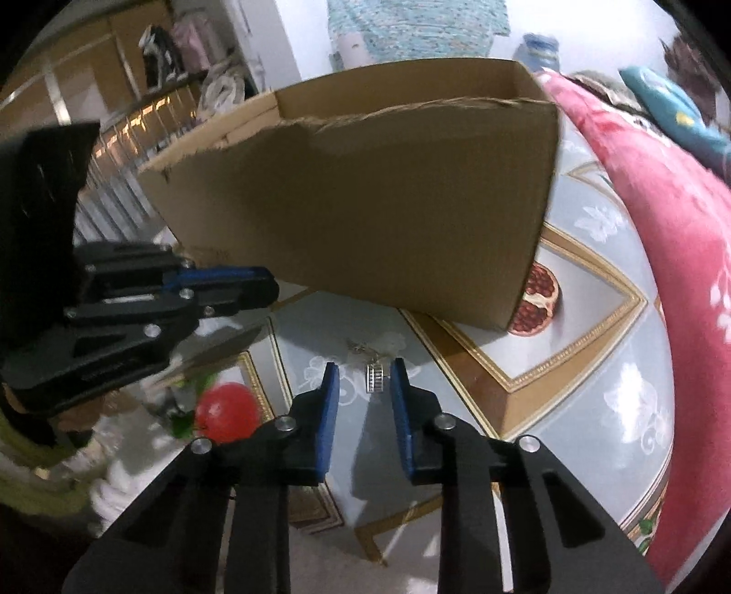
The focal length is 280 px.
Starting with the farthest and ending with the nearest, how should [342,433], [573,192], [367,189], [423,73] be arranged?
[423,73], [573,192], [342,433], [367,189]

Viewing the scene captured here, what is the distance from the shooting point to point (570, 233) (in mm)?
156

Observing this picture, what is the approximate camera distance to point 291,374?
0.484 feet

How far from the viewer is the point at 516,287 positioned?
0.343ft

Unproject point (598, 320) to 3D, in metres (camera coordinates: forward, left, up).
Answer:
(0.116, -0.132, -0.010)

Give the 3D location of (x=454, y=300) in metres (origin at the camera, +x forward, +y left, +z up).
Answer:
(0.131, -0.044, 0.001)

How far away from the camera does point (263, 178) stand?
115 millimetres

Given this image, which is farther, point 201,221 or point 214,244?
point 214,244

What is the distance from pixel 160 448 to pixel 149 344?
0.387ft

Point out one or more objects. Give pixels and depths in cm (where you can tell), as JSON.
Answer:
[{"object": "patterned cloth", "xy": [590, 366], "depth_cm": 10.5}, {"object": "red floral quilt", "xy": [676, 238]}, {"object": "small ribbed silver ring", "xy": [375, 377]}]

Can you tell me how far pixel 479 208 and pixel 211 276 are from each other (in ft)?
0.40

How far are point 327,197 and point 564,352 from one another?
0.14 metres

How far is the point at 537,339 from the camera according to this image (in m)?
0.13

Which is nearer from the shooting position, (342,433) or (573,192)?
(342,433)

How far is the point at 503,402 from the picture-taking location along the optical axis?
0.11 meters

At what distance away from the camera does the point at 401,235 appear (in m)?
0.11

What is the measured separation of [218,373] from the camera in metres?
0.16

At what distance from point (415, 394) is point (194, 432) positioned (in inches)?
5.47
